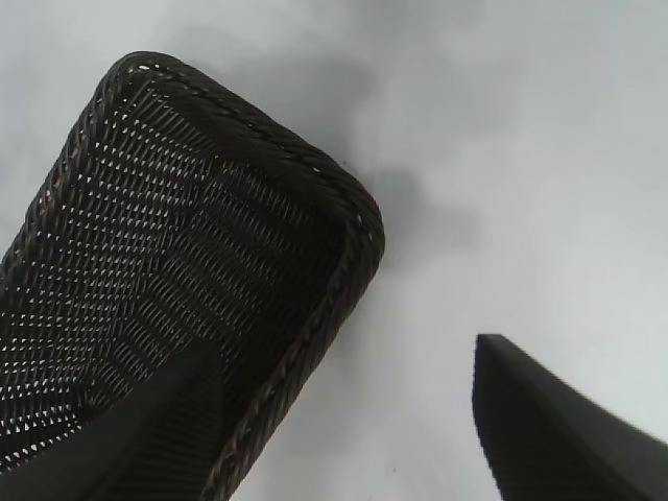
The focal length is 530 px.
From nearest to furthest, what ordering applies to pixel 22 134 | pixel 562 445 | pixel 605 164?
pixel 562 445 → pixel 605 164 → pixel 22 134

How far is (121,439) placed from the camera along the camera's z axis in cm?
8.1

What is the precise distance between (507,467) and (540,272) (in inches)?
8.98

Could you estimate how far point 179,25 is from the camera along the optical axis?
43.5 centimetres

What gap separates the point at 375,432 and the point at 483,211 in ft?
0.497

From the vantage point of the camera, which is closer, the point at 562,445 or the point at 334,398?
the point at 562,445

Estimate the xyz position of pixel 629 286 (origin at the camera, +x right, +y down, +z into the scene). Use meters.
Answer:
(0.160, 0.026, 0.296)

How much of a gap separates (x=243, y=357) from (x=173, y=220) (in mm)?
110

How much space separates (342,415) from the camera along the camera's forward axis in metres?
0.339

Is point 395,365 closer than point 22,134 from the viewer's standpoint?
Yes

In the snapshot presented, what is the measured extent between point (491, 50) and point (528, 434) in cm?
30.0

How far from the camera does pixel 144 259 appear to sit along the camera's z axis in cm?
38.1

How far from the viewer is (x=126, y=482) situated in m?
0.081

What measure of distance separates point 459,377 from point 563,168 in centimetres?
13.7

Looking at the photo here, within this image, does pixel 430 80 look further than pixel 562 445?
Yes

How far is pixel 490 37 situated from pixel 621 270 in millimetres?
165

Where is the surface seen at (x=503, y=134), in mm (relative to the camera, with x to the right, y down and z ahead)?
(102, -64, 330)

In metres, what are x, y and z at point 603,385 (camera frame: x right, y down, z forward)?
(0.144, 0.080, 0.293)

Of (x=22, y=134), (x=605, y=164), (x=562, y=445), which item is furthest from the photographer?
(x=22, y=134)

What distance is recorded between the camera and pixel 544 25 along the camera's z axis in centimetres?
33.4

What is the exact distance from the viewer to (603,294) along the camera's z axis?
0.299 metres

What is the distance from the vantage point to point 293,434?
1.143ft

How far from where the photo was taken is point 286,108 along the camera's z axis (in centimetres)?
38.4
